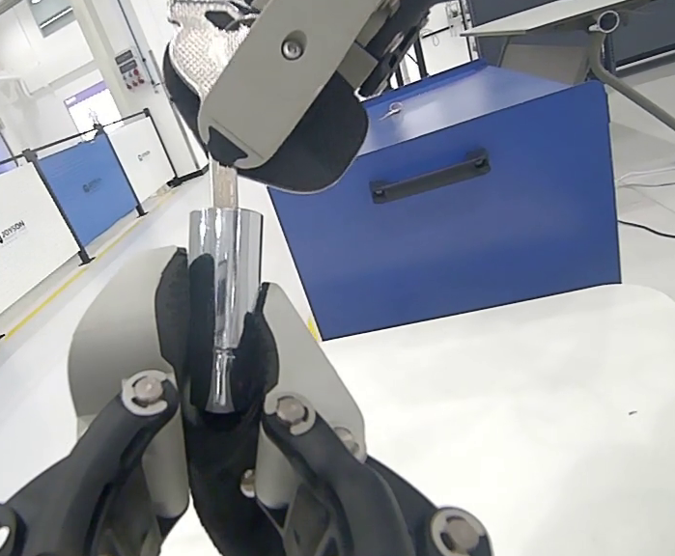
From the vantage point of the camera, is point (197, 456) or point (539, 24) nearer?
point (197, 456)

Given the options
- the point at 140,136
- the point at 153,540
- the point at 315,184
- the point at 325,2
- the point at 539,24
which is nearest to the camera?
the point at 153,540

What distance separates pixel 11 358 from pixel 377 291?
2.784 m

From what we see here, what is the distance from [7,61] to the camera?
5.199 metres

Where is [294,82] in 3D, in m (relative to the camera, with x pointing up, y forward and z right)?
(0.045, 0.108, -0.010)

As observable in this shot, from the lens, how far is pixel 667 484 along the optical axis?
14.33 inches

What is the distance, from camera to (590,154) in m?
0.614

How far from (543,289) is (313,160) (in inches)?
24.49

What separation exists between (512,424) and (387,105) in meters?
0.819

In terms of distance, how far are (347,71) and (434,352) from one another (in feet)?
1.583

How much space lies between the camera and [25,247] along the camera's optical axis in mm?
3432

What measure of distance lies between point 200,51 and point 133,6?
5767 mm

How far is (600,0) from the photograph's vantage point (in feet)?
7.322

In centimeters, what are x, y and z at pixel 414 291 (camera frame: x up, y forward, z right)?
(-1.9, 69.8, 10.6)

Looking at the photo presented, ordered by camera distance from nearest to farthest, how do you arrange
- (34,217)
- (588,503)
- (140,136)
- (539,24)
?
(588,503), (539,24), (34,217), (140,136)

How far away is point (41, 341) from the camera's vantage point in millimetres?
2622

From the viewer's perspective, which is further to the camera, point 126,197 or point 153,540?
point 126,197

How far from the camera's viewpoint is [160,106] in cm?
587.1

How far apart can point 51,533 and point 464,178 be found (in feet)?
1.998

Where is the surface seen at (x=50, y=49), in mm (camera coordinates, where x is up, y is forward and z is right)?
(2952, 5249, -3571)

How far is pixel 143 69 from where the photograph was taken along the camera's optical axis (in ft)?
17.760

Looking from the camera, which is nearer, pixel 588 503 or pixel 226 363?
pixel 226 363

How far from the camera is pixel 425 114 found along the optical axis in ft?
2.589
